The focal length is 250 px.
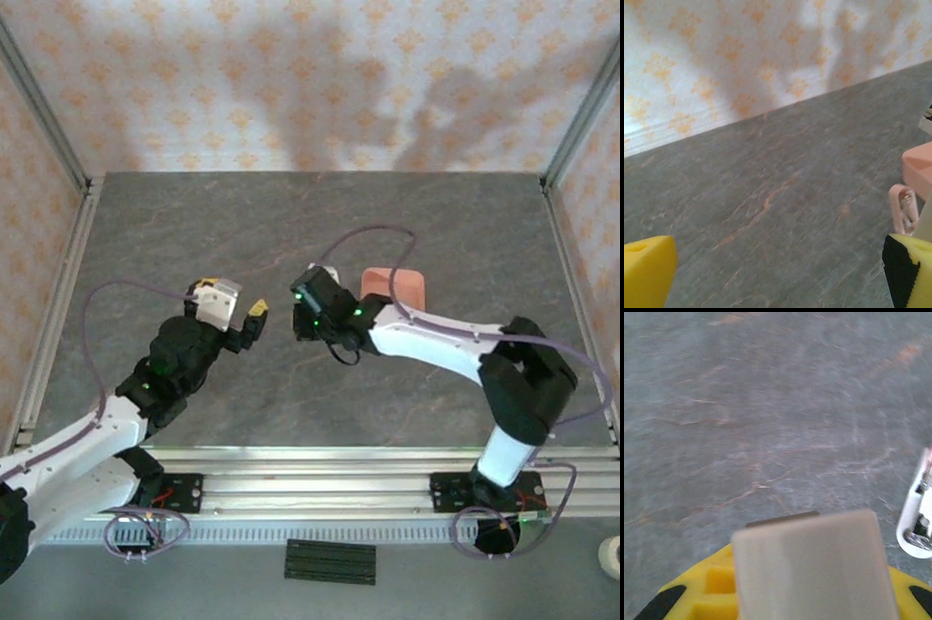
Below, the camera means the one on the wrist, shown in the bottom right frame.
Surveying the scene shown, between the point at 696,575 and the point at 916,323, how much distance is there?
209 millimetres

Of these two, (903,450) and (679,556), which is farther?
(679,556)

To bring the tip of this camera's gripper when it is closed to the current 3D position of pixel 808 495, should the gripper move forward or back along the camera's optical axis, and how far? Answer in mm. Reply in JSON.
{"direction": "forward", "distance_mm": 95}

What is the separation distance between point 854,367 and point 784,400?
0.198ft

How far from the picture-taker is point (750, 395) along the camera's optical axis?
0.723 feet

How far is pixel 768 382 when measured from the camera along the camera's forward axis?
215 millimetres

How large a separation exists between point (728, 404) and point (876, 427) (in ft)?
0.43

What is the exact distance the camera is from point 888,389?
0.17m

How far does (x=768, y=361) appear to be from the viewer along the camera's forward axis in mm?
218

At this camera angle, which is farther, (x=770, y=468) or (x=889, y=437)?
(x=770, y=468)

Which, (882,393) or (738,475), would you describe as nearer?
(882,393)

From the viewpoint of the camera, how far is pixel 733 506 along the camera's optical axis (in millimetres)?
212

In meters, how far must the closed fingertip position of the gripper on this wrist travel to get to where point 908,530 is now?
0.10

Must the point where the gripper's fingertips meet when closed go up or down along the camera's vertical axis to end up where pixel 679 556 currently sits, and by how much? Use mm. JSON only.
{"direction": "down", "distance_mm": 45}

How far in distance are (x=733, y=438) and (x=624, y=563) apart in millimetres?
163

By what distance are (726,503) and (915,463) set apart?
15.0 centimetres

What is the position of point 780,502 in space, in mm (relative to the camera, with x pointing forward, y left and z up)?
(196, -2, -29)

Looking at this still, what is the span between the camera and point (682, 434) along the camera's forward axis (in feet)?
0.80

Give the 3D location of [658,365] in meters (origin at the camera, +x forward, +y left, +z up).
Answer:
(0.270, 0.124, 0.106)

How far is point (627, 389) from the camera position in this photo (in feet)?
0.93

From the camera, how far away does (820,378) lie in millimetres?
197

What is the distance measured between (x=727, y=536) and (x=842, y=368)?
16.3 centimetres

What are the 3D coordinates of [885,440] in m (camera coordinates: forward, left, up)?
(0.171, -0.076, 0.018)

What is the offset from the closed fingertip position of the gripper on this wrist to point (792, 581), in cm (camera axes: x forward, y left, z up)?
(-4.5, 0.4, 1.2)

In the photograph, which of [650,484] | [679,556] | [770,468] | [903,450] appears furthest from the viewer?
[650,484]

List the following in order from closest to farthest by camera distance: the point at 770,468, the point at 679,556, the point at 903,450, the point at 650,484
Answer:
the point at 903,450 → the point at 770,468 → the point at 679,556 → the point at 650,484

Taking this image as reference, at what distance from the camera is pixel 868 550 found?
5.0cm
